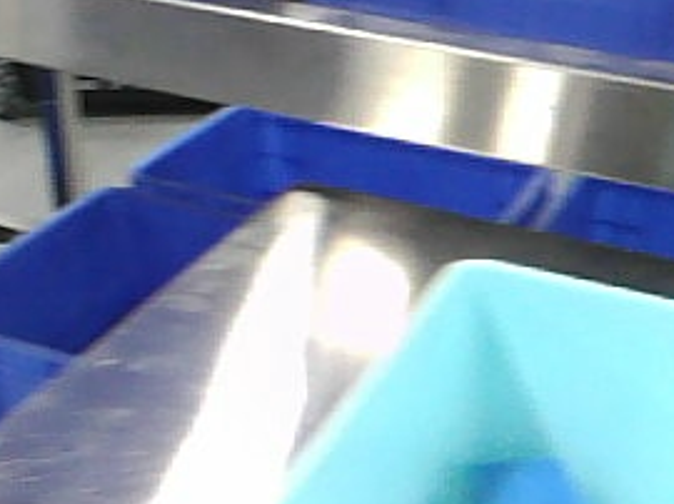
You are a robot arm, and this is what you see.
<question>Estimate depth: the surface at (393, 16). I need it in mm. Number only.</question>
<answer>755</answer>
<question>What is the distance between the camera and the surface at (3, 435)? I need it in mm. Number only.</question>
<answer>528</answer>
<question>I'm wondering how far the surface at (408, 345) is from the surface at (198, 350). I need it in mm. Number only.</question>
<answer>196</answer>
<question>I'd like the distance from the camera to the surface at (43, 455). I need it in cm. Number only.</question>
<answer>51.8</answer>
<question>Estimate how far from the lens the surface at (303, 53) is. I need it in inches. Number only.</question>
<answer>28.5</answer>
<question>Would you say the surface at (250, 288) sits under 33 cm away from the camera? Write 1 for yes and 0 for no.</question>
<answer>0</answer>
